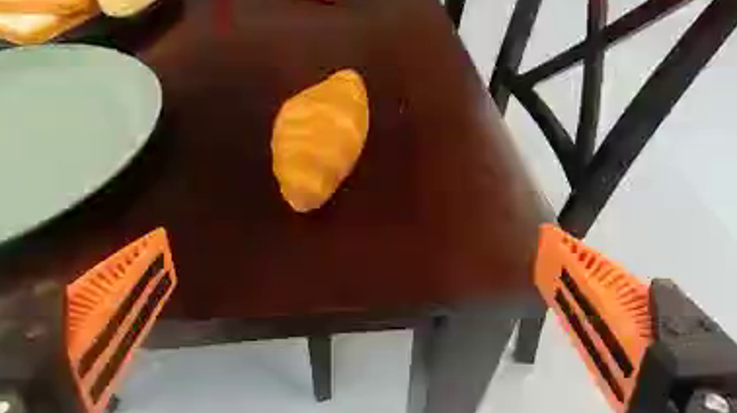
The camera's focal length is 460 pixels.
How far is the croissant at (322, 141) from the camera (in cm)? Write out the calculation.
Actual size ≈ 6.3 cm
Endpoints: (271, 141), (363, 141)
Apparent size = 363 − 271 = 92 px
Depth = focal length × actual size / apparent size = 460 × 6.3 / 92 = 31.5 cm
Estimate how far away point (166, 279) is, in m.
0.179
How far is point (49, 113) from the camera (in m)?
0.367
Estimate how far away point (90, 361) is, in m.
0.126
